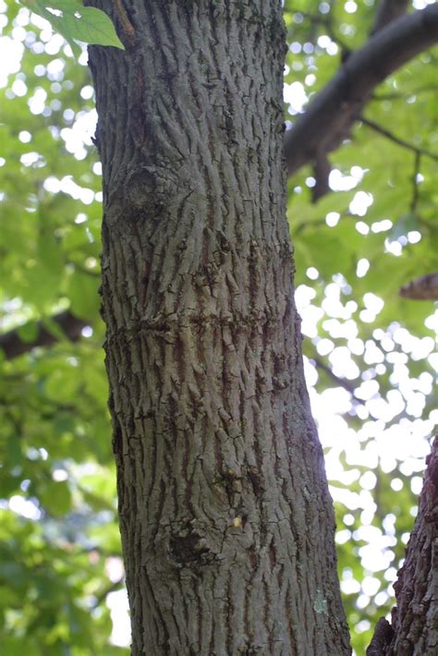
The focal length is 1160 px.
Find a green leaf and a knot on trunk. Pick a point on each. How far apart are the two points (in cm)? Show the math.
Green leaf: at (91, 27), depth ≈ 125.7 cm
Knot on trunk: at (189, 548), depth ≈ 118.5 cm
Gap in the image plane ≈ 56.0 cm
Depth gap = 125.7 − 118.5 = 7.2 cm
Straight-line distance = √(gap in the image plane² + depth gap²) = √(56.0² + 7.2²) = 56.5 cm
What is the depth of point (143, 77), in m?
1.381
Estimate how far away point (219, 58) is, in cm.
139.4
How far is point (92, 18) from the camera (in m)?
1.254
